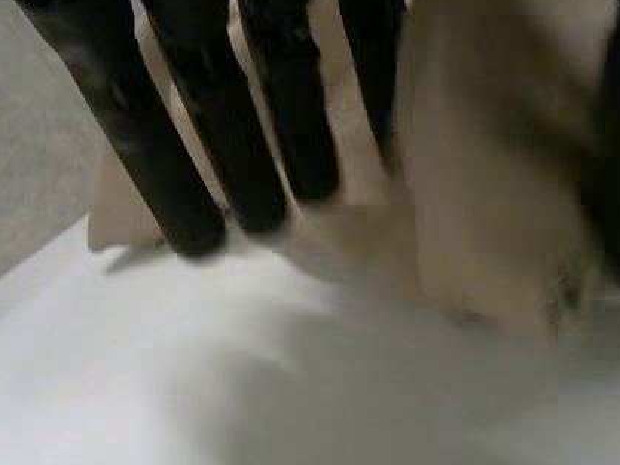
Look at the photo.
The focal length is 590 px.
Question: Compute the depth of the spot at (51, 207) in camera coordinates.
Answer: 0.574m

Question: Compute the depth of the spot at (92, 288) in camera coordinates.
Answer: 0.343m

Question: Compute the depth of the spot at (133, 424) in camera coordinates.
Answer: 0.191m

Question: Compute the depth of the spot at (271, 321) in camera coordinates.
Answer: 0.205m

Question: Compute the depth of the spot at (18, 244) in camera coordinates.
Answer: 0.560m

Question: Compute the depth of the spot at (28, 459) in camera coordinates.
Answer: 0.209m

